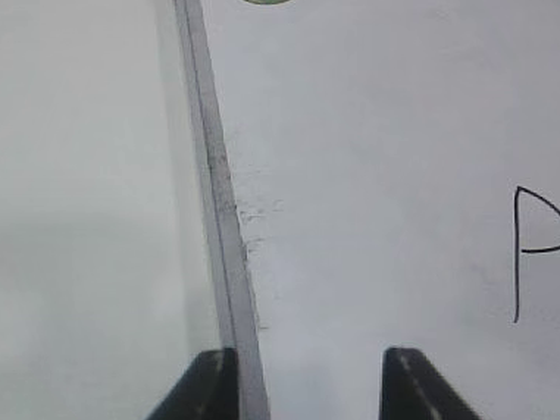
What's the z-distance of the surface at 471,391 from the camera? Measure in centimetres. about 32.4 cm
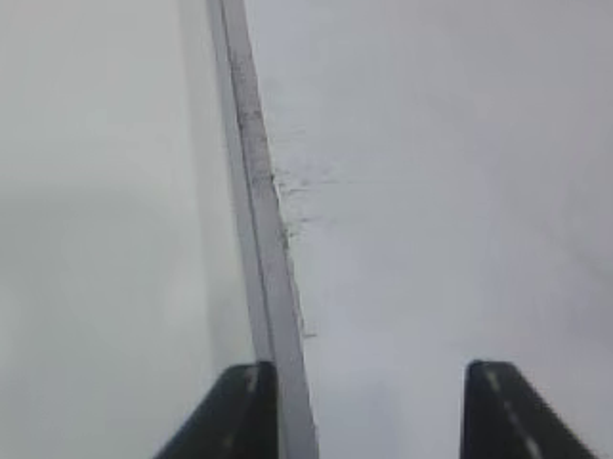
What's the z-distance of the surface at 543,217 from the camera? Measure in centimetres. about 37.7 cm
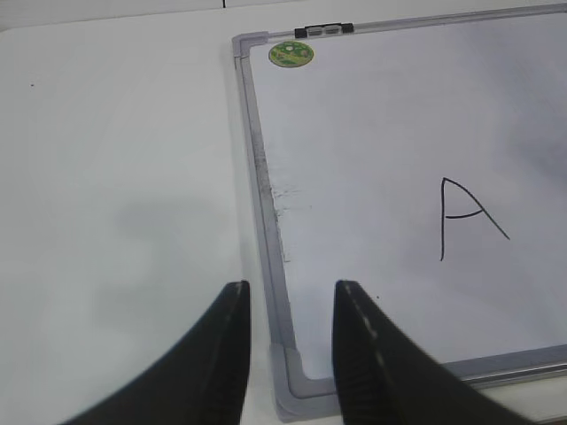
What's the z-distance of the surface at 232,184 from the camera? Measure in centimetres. about 40.7 cm
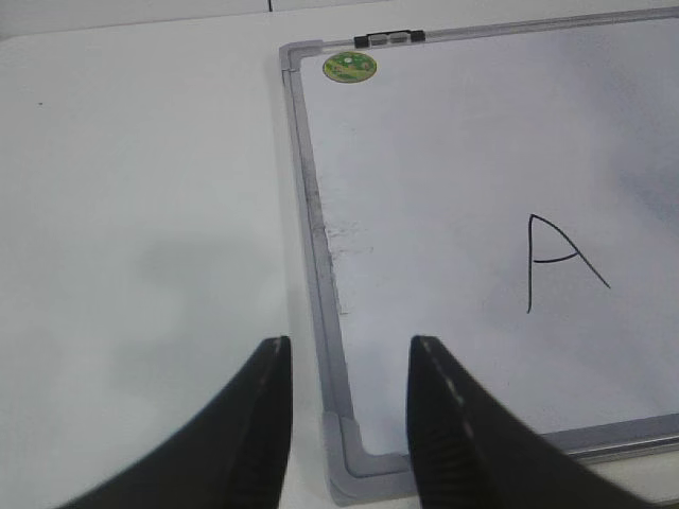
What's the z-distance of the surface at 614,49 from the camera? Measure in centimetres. about 53.3 cm
